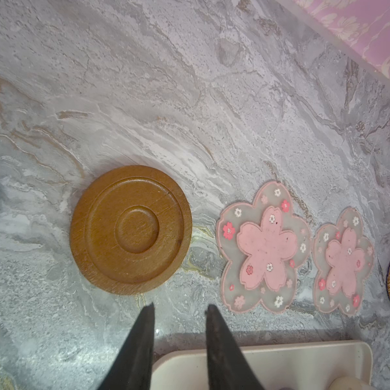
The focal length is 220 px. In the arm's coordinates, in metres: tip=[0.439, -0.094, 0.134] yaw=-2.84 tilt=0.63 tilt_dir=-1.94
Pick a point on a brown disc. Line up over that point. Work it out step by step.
Brown disc: pixel (131, 229)
Going straight down, the gripper lands at: (126, 253)
Offset right in the picture ≈ 0.005 m
Offset up in the picture ≈ 0.019 m
Picture right, in the arm's axes = (cos(yaw), sin(yaw)) = (cos(-2.84), sin(-2.84)) = (-0.955, -0.297)
Picture up, in the arm's axes = (-sin(yaw), cos(yaw)) = (0.297, -0.955)
Move = offset right * picture right + offset up * picture up = 0.005 * (-0.955, -0.297) + 0.019 * (0.297, -0.955) = (0.001, -0.020) m
Goal = tip + move = (0.439, -0.094) + (0.001, -0.020) = (0.440, -0.114) m
Length of the move = sqrt(0.001^2 + (-0.020)^2) = 0.02002 m
Already lined up (within 0.02 m)? 0.02002 >= 0.02, so no
